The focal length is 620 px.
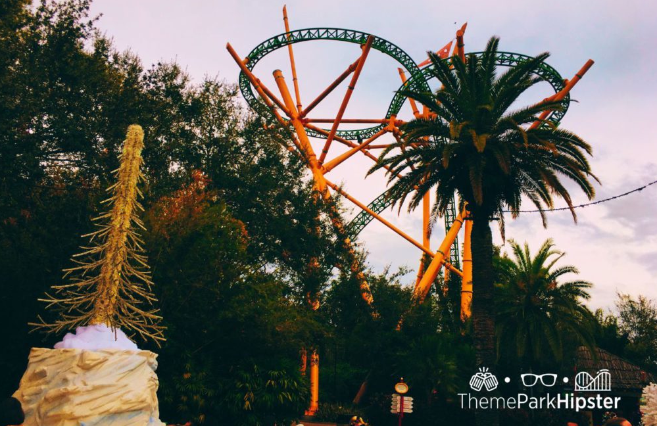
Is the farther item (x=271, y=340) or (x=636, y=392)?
(x=636, y=392)

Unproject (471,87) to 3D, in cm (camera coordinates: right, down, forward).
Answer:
(378, -332, 1643)

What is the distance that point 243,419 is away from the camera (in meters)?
16.0

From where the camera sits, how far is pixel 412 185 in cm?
1766

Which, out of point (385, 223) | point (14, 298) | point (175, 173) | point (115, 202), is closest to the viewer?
point (115, 202)

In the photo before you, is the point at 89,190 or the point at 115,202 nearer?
the point at 115,202

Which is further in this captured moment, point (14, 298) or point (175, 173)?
point (175, 173)

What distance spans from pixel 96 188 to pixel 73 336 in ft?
32.0

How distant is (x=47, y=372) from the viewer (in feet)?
25.8

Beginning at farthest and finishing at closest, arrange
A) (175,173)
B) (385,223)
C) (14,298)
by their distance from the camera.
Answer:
(385,223), (175,173), (14,298)

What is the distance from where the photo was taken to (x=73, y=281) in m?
15.2

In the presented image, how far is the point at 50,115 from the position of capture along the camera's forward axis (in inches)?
714

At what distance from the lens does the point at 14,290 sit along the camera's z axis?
1556 cm

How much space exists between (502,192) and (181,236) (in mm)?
8699

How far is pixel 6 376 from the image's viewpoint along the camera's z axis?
49.9 feet

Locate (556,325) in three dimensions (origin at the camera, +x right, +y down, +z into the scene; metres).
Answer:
(9.69, 4.76, 26.45)

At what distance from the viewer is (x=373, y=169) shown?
59.6ft

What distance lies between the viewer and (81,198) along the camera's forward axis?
54.1ft

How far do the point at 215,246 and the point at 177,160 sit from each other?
7905 millimetres

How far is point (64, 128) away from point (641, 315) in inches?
1722

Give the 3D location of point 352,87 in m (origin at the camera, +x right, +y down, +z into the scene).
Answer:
(0.97, -5.18, 25.64)

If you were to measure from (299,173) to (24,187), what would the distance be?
12647 millimetres

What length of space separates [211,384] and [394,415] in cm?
936
